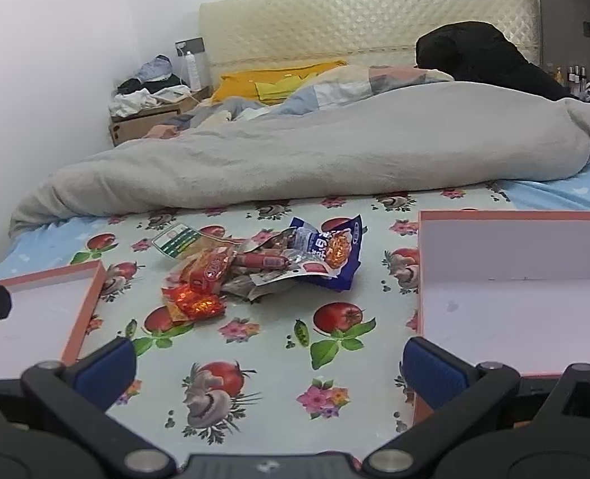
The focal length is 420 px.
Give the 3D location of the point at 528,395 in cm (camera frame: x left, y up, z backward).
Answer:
(-5.2, -3.4, -7.6)

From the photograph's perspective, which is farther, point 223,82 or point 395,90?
point 223,82

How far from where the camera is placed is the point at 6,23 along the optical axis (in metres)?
1.170

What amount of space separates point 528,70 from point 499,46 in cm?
12.6

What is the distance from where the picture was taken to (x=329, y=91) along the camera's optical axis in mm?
1234

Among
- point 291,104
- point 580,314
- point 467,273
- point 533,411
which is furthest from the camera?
point 291,104

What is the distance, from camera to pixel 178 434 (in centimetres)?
41.7

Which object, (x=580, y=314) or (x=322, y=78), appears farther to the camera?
(x=322, y=78)

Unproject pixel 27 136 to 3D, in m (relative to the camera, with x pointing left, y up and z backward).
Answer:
(1.059, 0.416, -1.379)

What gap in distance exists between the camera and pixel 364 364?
0.483 metres

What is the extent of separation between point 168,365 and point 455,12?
207.4 cm

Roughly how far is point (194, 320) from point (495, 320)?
1.399 feet

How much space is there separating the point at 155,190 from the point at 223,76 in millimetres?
1358

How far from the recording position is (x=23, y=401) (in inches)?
2.76

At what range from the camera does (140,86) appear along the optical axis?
1.993 m

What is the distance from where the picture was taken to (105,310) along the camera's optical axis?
63.3 cm

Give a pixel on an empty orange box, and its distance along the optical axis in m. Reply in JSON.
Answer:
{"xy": [545, 309], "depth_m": 0.505}

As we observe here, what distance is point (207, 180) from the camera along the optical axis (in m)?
0.892
